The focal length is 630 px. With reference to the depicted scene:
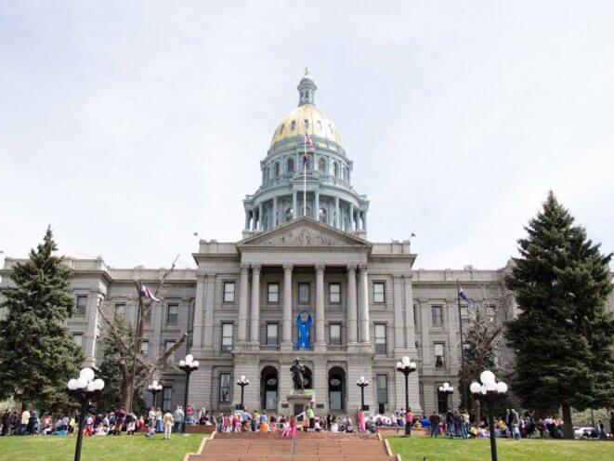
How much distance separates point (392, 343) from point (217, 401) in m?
15.6

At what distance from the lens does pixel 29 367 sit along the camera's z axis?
3894 centimetres

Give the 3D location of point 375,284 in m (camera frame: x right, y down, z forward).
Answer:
(6.19, 4.90, 56.80)

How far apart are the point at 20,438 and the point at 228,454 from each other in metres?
10.6

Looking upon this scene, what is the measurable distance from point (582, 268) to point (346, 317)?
23.0 metres

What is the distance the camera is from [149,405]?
57.0 metres

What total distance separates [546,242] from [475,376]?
14.4m

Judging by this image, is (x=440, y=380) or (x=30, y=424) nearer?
(x=30, y=424)

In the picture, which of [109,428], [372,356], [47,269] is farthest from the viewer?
[372,356]

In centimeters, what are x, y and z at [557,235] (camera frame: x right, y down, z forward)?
(1533, 32, 3856)

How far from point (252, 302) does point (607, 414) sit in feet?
110

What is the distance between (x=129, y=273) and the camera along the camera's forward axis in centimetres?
6251

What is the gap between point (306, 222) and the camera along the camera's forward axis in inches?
2173

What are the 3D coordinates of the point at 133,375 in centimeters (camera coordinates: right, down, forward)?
(-1044, 874, 3796)

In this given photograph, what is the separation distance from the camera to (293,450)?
1196 inches

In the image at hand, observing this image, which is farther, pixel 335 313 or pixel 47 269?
pixel 335 313

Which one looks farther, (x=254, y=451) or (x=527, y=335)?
(x=527, y=335)

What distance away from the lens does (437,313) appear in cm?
6247

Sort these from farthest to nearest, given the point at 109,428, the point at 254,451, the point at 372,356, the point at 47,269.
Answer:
1. the point at 372,356
2. the point at 47,269
3. the point at 109,428
4. the point at 254,451

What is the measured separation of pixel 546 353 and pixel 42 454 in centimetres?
2734

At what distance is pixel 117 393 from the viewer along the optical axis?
5116 cm

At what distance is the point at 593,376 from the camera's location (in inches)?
1370

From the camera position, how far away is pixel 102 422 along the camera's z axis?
36.4 meters
